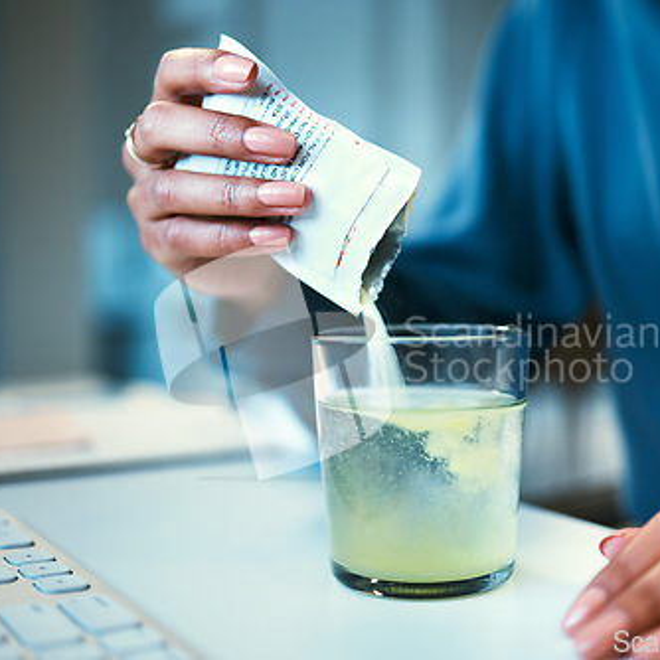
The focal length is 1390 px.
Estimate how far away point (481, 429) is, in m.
0.456
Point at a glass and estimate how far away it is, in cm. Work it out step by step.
Pixel: (421, 455)
Endpoints: (421, 325), (421, 597)
Size in pixels = 597 − 325 = 272 px
Actual size ≈ 9.0 cm
Depth = focal length × actual size ÷ size in pixels = 1390 × 9.0 ÷ 272 = 46.0 cm
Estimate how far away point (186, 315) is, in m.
0.598
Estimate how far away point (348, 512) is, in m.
0.465
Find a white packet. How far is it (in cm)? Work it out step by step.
Pixel: (334, 184)
Endpoints: (222, 36), (384, 279)
Size in pixels = √((384 − 222)² + (279 − 36)²) = 292 px
Actual size ≈ 10.1 cm
Depth = focal length × actual size ÷ size in pixels = 1390 × 10.1 ÷ 292 = 48.1 cm
